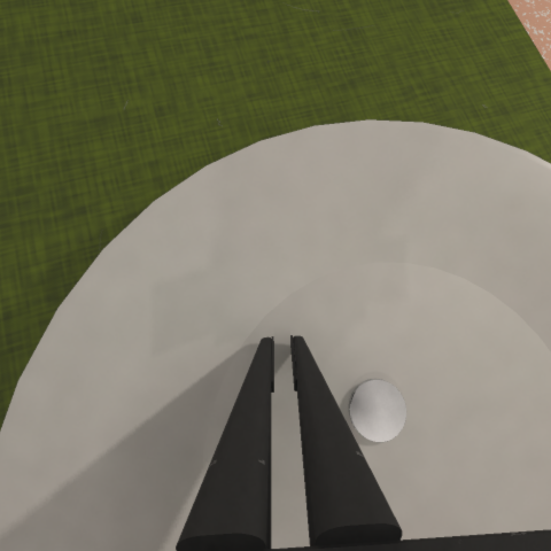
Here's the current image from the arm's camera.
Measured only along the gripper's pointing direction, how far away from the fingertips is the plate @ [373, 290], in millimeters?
14
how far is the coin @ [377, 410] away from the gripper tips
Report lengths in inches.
1.6
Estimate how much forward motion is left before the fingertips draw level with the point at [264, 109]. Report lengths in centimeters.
6.8
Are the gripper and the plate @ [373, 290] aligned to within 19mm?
no
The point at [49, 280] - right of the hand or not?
no
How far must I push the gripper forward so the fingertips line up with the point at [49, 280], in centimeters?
1.7
